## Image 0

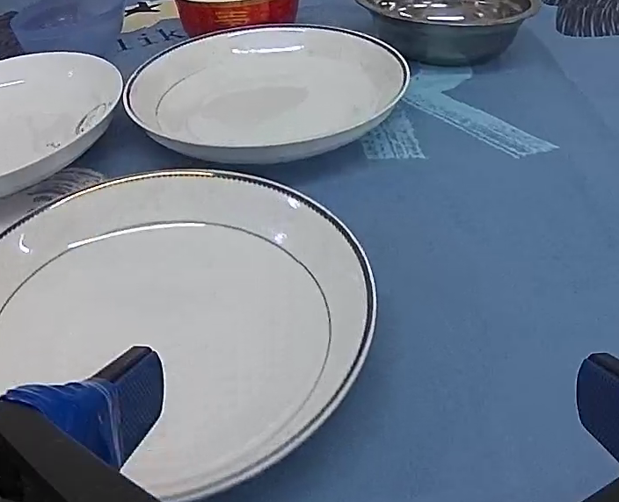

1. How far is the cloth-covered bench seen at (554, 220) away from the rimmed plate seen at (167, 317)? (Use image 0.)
~19.6 centimeters.
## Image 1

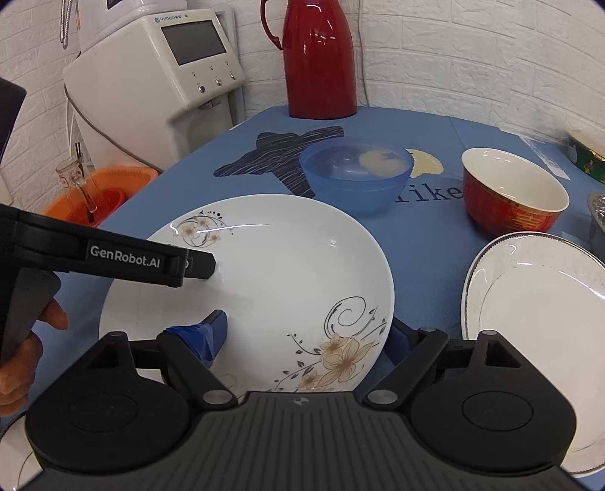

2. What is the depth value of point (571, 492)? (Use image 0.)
~20.3 centimeters.
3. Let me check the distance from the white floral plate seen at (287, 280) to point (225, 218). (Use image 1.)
~6.4 centimeters.
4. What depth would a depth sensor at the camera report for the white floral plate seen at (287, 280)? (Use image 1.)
~16.9 centimeters.
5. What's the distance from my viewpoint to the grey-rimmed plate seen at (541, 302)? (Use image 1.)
~14.6 centimeters.
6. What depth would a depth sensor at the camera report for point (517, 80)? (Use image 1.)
~37.4 centimeters.
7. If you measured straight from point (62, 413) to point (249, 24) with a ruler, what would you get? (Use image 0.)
~41.8 centimeters.
